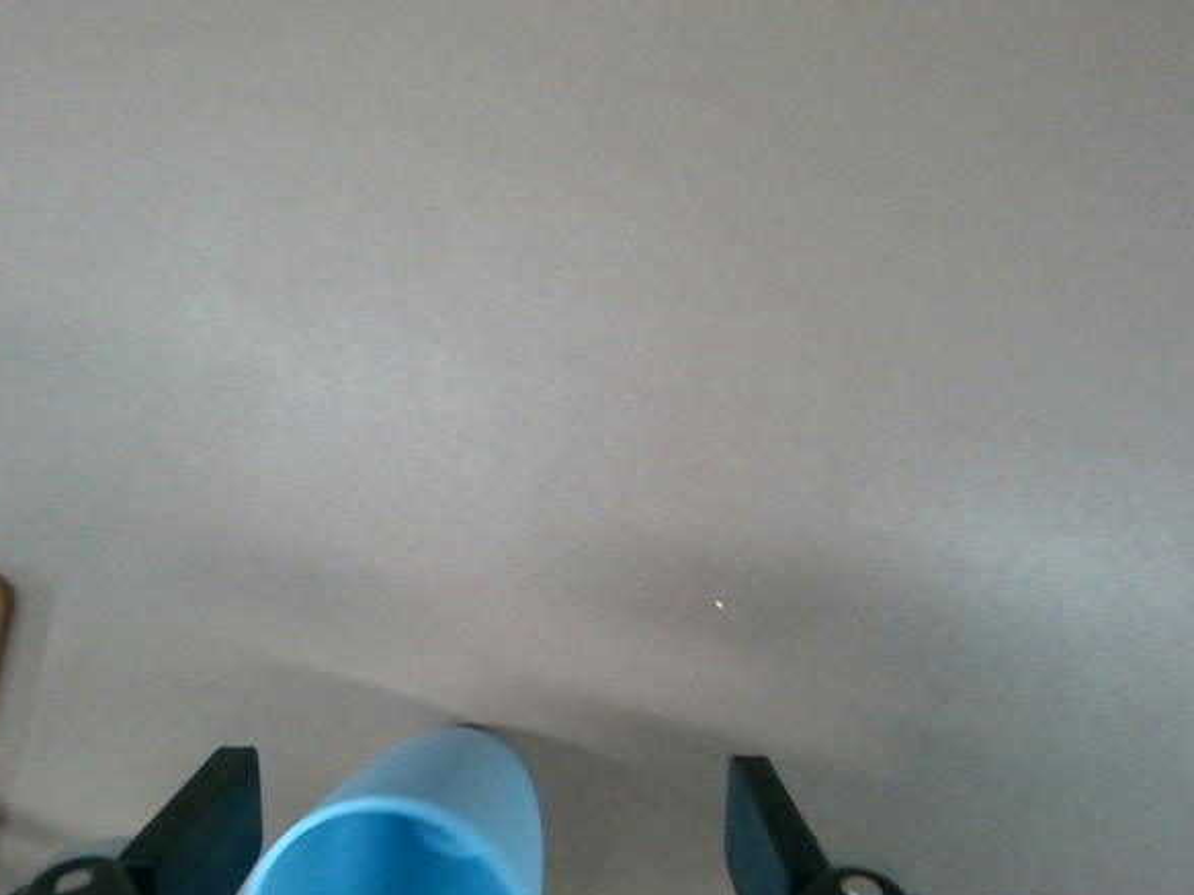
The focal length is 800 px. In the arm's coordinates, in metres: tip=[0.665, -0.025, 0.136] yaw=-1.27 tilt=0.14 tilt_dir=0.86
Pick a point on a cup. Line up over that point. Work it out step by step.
Cup: pixel (398, 869)
Where the gripper would land: (545, 673)
Gap right in the image ~ -0.053 m
Gap up in the image ~ -0.066 m
Image right, in the arm's axes = (cos(yaw), sin(yaw)) = (cos(-1.27), sin(-1.27)) = (0.296, -0.955)
Image up, in the arm's axes = (-sin(yaw), cos(yaw)) = (0.955, 0.296)
Move = gap right * image right + gap up * image up = -0.053 * (0.296, -0.955) + (-0.066) * (0.955, 0.296) = (-0.079, 0.031) m
Goal = tip + move = (0.665, -0.025) + (-0.079, 0.031) = (0.586, 0.006) m
Distance to move = sqrt((-0.079)**2 + 0.031**2) = 0.085 m
Lined up before moving (within 0.02 m)? 0.085 >= 0.02, so no
